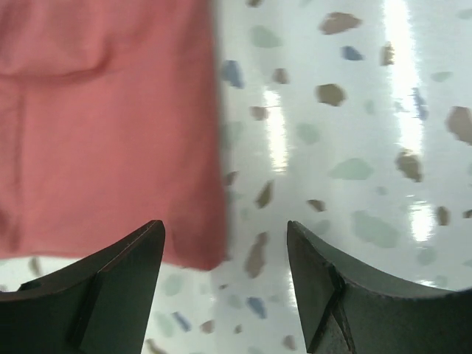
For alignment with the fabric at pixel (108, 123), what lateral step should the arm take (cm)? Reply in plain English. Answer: Looks like 8.5 cm to the left.
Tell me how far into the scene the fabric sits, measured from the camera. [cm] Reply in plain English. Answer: The camera is 20.2 cm from the fabric.
